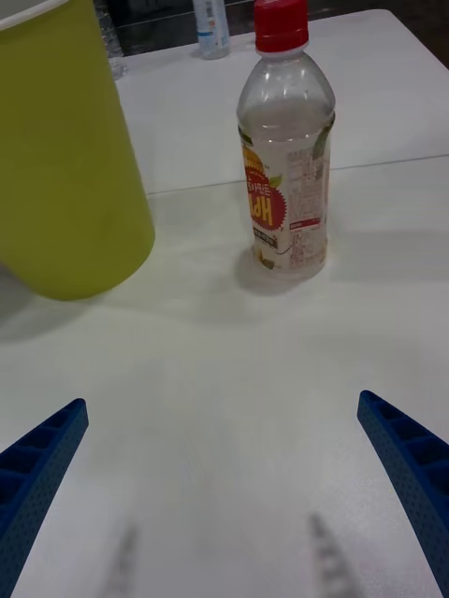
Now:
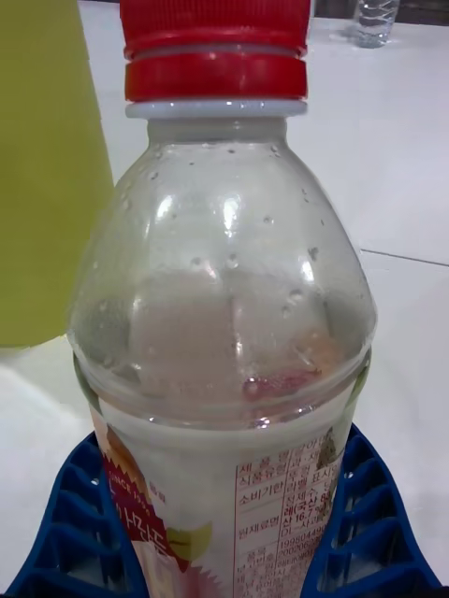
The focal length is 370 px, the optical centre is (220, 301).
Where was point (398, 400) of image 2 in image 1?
[364, 249]
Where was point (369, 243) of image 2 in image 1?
hidden
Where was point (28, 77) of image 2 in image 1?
[90, 79]
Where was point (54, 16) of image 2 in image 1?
[96, 44]
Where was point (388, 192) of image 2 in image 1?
hidden
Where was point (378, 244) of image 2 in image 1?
hidden
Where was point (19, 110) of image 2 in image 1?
[86, 99]
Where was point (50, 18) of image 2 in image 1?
[95, 45]
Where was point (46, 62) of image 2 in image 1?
[96, 70]
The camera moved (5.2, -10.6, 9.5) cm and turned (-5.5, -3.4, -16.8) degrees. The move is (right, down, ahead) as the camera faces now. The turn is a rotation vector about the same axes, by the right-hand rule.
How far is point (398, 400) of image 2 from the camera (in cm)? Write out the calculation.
Same point in image 1: (364, 249)
Lens distortion: small
Corrected for the turn = (364, 249) rotated by (5.5, 3.4, 16.8) degrees = (406, 260)
Parallax in y = 260 - 400 = -140 px
Pixels from centre = 260 - 301 = -41 px
Depth = (focal length × move down - pixels from centre × move ahead) / parallax = (370 × (-10.6) - (-41) × 9.5) / (-140) = (-3922 - (-389.5)) / (-140) = -3532.5 / (-140) = 25.2 cm
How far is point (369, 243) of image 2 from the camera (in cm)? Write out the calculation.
Same point in image 1: hidden, so can't triangulate
Depth ≈ 33.3 cm
